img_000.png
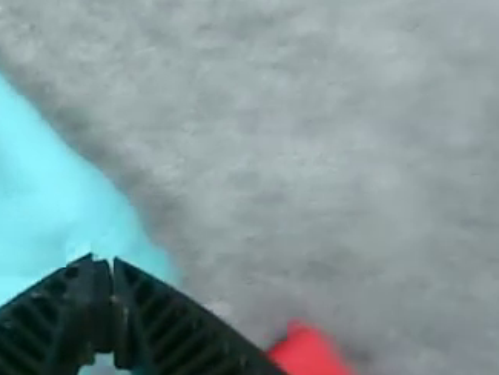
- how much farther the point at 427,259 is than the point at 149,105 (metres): 0.03
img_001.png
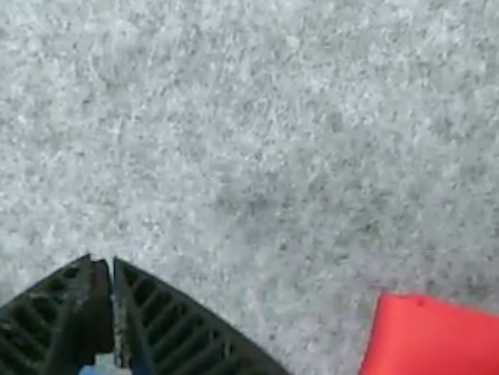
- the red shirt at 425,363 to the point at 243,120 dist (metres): 0.07
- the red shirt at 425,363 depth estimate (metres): 0.16
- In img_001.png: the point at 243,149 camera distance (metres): 0.16
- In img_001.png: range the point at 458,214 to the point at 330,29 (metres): 0.05
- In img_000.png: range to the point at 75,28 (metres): 0.16
